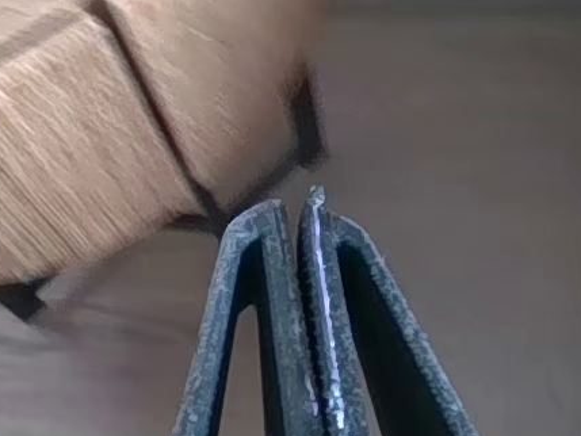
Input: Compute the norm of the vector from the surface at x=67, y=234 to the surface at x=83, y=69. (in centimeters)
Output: 10.3 cm
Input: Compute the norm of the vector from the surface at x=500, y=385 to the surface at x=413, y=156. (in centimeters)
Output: 26.3 cm
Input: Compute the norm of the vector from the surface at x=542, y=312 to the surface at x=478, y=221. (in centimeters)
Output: 11.4 cm
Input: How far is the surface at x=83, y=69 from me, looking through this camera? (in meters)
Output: 0.350 m
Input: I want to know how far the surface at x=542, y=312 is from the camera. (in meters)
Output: 0.890 m
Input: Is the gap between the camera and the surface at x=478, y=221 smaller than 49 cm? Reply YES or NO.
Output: NO
